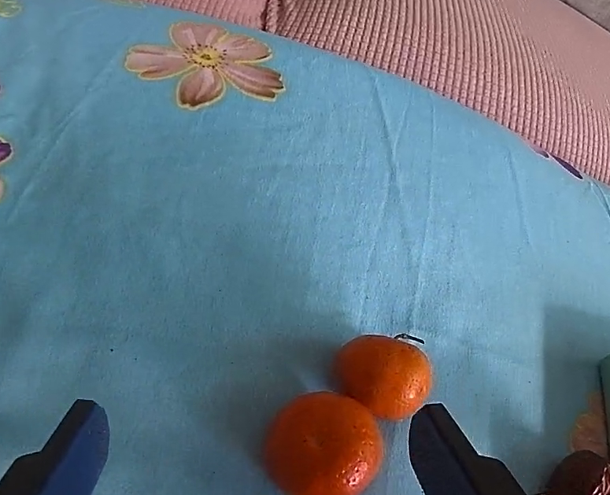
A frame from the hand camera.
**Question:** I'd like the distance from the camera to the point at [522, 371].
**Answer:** approximately 20.6 cm

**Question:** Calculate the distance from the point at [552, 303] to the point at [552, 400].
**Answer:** approximately 5.5 cm

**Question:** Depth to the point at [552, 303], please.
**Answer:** approximately 23.4 cm

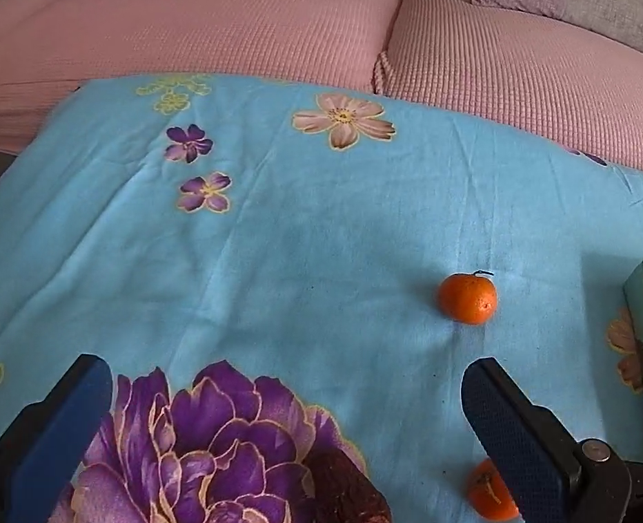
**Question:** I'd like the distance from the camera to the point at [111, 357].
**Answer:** approximately 21.5 cm

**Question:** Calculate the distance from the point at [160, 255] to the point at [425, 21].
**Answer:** approximately 54.2 cm

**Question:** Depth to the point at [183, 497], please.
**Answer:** approximately 17.7 cm

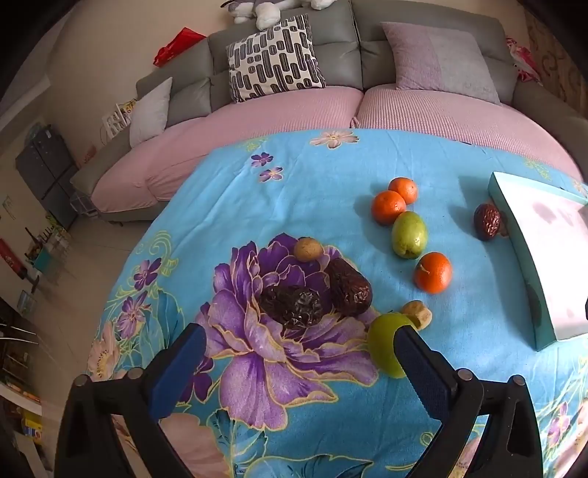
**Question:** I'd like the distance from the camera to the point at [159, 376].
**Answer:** approximately 6.3 cm

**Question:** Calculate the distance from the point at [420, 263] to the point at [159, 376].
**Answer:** approximately 18.7 cm

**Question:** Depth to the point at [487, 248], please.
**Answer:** approximately 17.7 cm

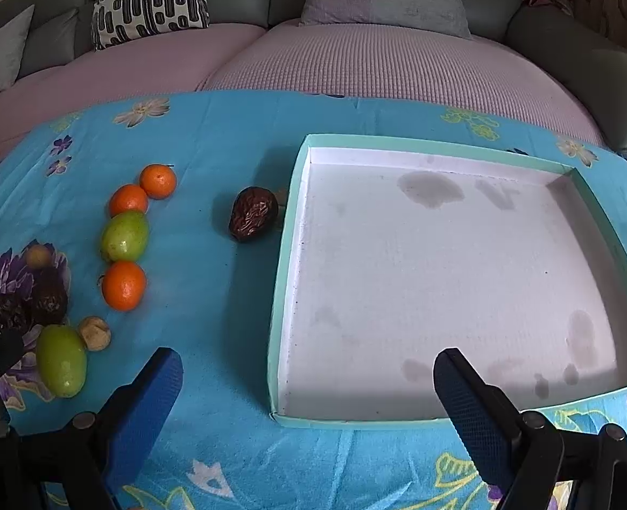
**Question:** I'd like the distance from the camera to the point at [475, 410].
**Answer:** approximately 7.7 cm

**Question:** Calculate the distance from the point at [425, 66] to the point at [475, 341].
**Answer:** approximately 45.6 cm

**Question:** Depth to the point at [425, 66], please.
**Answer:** approximately 45.3 cm

